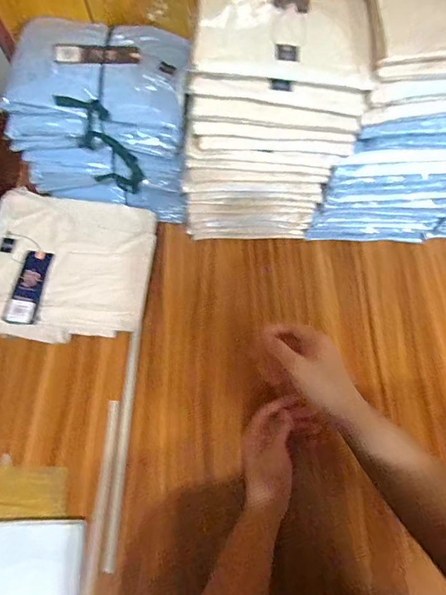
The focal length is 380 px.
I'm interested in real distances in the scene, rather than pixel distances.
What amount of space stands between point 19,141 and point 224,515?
2.042 ft

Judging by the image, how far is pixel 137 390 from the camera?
60.9cm

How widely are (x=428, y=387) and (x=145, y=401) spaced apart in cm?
44.4

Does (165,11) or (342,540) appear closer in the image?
(342,540)

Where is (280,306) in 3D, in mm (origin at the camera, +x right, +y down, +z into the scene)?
(98, 16, 658)

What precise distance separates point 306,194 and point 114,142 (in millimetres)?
305

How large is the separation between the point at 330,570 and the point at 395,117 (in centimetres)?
60.6

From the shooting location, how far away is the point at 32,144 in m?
0.571

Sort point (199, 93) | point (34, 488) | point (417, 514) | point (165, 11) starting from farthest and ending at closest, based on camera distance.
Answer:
point (165, 11)
point (34, 488)
point (199, 93)
point (417, 514)

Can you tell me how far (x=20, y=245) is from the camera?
1.966 ft

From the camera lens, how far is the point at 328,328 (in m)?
0.635

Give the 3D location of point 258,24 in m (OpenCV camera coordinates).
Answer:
(0.040, -0.312, 0.439)

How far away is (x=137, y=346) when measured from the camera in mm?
634

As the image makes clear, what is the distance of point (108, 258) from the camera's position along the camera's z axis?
0.590 metres

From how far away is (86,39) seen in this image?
22.33 inches

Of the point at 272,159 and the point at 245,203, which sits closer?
the point at 272,159

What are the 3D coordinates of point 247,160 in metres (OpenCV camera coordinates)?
(0.034, -0.199, 0.555)

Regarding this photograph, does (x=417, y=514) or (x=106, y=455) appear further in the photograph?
(x=106, y=455)

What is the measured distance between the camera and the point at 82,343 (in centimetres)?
63.9

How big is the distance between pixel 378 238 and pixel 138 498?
1.920ft

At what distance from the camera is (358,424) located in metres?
0.417

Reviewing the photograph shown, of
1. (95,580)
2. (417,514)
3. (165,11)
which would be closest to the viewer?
(417,514)

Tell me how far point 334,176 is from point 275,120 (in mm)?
133
